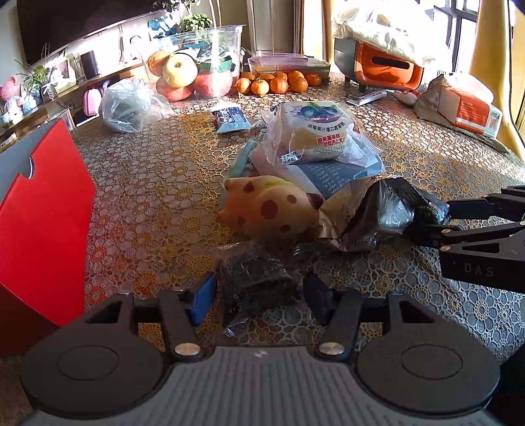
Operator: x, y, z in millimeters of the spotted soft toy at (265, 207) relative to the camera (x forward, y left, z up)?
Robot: (155, -3, 7)
